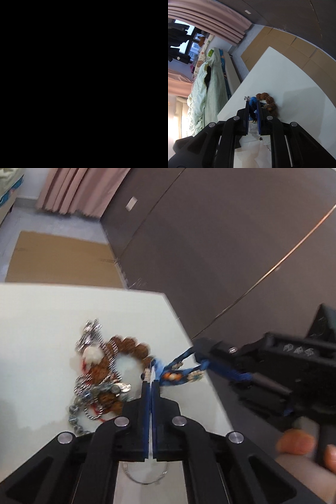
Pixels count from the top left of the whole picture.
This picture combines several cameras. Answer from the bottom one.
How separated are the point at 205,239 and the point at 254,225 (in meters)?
0.22

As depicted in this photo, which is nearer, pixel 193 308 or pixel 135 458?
pixel 135 458

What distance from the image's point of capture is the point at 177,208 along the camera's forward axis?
763 millimetres

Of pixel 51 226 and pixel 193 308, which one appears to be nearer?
pixel 193 308

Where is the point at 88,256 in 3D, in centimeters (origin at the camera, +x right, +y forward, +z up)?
(-49.3, 101.2, 51.0)

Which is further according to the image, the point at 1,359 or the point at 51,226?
the point at 51,226

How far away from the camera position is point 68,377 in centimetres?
15.8

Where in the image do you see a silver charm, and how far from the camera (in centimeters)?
(90, 331), 19.3 centimeters

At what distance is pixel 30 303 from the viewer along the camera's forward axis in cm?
16.9

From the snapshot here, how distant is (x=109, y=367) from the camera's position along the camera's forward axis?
17.2cm

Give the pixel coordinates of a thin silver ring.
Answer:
(145, 477)

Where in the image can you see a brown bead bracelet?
[129,343]

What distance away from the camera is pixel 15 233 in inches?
28.12

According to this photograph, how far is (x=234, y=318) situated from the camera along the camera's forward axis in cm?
61.5

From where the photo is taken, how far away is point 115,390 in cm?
15.1

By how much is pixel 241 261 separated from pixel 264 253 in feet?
0.30

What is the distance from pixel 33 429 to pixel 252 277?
664mm

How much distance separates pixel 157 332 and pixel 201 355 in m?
0.12

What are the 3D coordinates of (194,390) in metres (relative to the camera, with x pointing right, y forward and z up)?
(0.038, 0.253, -0.078)

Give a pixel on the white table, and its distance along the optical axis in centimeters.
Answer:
[16, 318], 14.8 centimeters

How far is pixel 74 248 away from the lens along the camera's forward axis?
3.208ft
